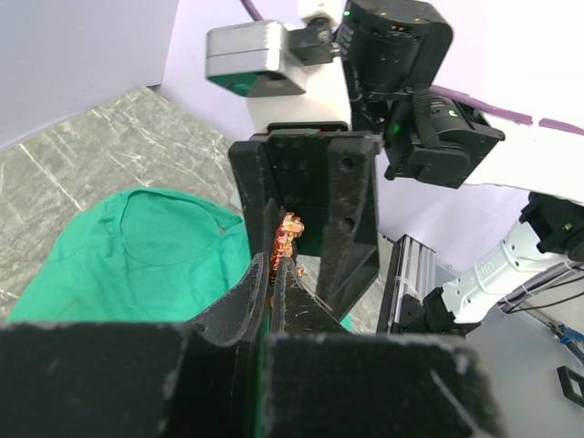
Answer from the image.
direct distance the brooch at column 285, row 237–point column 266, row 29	9.3 cm
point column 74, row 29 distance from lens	56.9 cm
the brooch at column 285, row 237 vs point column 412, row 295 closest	the brooch at column 285, row 237
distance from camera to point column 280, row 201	23.3 cm
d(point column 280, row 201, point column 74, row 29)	56.3 cm
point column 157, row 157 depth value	71.1 cm
